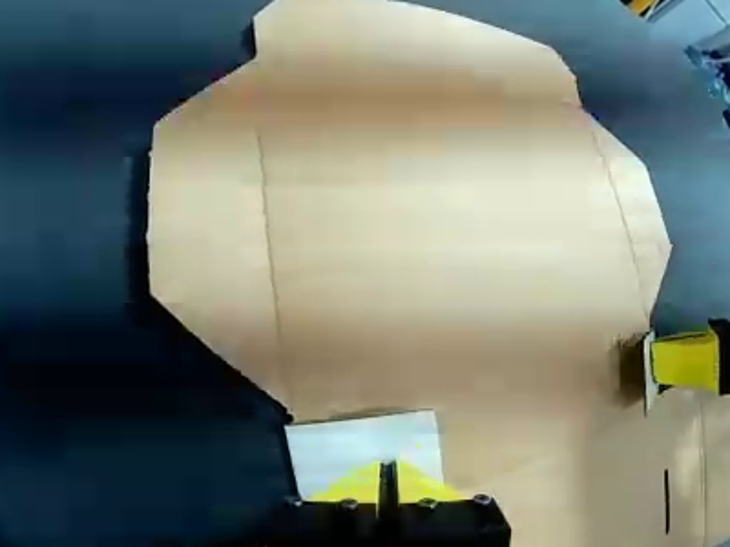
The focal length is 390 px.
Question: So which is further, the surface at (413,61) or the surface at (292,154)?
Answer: The more distant is the surface at (413,61).

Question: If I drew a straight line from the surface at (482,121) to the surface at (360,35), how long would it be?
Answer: About 6.8 cm apart.

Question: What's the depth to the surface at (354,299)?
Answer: Close to 12.0 cm.

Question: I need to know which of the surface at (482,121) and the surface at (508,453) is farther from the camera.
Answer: The surface at (482,121) is the farther one.

